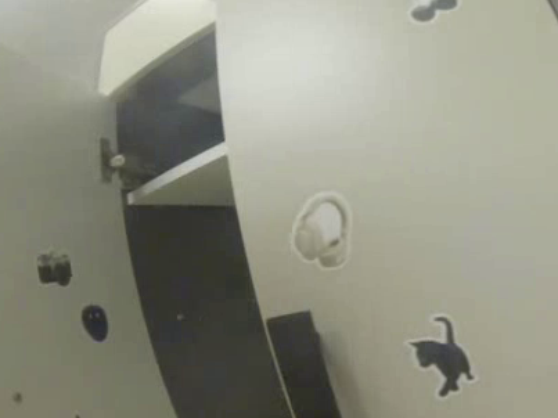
The z-distance from the camera to the point at 195,396 is 53.8 centimetres.
The straight-line distance between the point at 65,294 and the inner shelf near 182,177 is 19.7 centimetres.
Seen from the camera, the inner shelf near 182,177 lies at a depth of 52.8 centimetres.
Judging by eye, the point at 165,226 is 61.0 centimetres from the camera.
Relative to the camera, the point at 65,294 sits at a depth of 44.2 centimetres.
The vector from the point at 259,346 to the point at 114,20 has a length of 63.1 centimetres.
The camera sees the point at 114,20 at a depth of 60.6 centimetres.
